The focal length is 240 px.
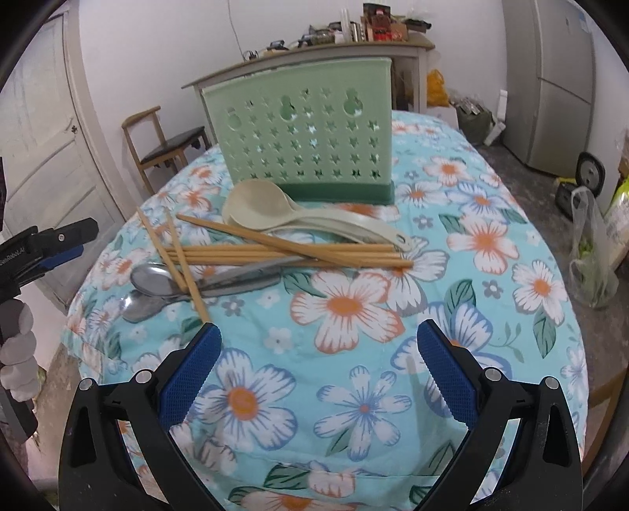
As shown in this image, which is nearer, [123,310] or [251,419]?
[251,419]

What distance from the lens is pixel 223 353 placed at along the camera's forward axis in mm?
136

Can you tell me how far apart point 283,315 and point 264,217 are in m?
0.113

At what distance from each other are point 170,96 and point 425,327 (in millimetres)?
1972

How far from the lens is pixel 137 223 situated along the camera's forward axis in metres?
0.271

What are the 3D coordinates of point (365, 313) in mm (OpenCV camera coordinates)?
(27, 34, 144)

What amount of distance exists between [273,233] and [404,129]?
0.291 metres

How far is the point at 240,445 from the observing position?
9.5cm

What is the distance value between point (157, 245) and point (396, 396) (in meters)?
0.257

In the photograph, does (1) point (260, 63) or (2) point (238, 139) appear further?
(1) point (260, 63)

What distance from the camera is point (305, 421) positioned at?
0.102m

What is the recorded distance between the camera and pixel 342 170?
0.711 feet

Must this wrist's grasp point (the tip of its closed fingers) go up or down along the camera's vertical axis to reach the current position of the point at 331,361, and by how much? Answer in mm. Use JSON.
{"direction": "down", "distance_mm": 20}

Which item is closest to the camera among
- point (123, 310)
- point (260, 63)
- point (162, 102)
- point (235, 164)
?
point (123, 310)

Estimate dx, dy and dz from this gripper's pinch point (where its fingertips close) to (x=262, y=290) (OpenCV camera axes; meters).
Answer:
(-0.043, -0.013, 0.038)

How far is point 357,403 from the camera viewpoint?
0.105 m

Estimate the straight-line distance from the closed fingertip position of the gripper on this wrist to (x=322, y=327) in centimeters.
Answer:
1.3

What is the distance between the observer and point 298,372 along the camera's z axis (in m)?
0.123

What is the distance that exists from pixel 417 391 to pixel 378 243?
0.113 meters

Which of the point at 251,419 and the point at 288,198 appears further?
the point at 288,198

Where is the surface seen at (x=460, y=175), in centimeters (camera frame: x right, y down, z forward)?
(16.2, -9.6, 23.7)

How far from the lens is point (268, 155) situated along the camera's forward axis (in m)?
0.222

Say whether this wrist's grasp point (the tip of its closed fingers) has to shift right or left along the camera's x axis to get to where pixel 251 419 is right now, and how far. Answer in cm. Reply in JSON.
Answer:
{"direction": "left", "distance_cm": 3.9}

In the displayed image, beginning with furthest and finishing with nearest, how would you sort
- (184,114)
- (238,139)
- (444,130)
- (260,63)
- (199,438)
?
(184,114) → (260,63) → (444,130) → (238,139) → (199,438)

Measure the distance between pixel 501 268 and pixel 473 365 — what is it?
12.2 cm

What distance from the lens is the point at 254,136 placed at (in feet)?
0.690

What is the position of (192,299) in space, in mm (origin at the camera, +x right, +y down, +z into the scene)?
(-99, 32, 165)
